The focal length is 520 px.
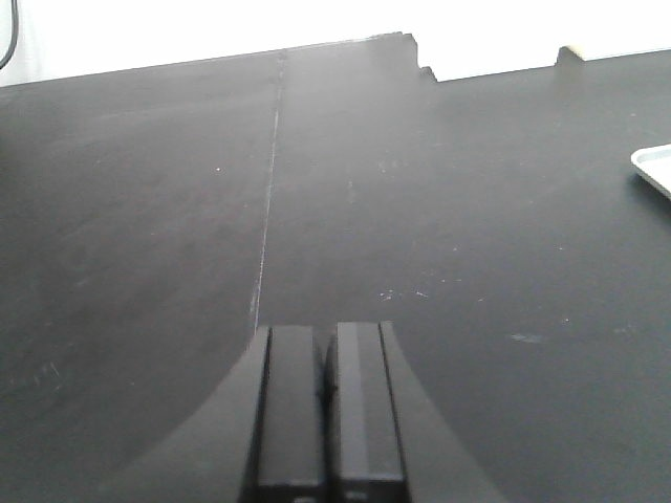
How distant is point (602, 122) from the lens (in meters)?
0.458

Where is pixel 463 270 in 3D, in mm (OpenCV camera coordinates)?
(89, 27, 329)

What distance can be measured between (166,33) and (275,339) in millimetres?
743

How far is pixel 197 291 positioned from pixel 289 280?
0.206 ft

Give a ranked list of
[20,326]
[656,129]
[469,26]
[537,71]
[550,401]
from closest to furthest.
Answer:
[550,401]
[20,326]
[656,129]
[469,26]
[537,71]

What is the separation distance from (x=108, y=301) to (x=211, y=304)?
0.247 feet

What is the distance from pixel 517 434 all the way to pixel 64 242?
360mm

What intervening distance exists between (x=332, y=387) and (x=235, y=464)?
0.088ft

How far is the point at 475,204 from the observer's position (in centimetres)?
38.4

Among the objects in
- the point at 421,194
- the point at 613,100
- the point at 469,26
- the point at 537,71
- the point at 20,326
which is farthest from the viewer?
the point at 537,71

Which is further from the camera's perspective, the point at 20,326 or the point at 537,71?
the point at 537,71

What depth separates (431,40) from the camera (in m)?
0.549

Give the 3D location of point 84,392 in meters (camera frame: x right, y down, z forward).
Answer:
(-0.135, 0.092, 0.292)

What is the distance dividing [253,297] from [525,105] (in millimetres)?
337

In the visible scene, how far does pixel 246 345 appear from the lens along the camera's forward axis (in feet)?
0.996

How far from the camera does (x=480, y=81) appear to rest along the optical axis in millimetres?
565

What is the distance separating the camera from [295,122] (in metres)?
0.550

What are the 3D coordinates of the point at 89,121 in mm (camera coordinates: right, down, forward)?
(-286, -132, 633)

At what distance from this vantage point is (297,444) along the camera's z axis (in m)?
0.081

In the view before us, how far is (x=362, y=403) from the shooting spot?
0.087 metres

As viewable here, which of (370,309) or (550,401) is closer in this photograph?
(550,401)

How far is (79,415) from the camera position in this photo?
0.279m
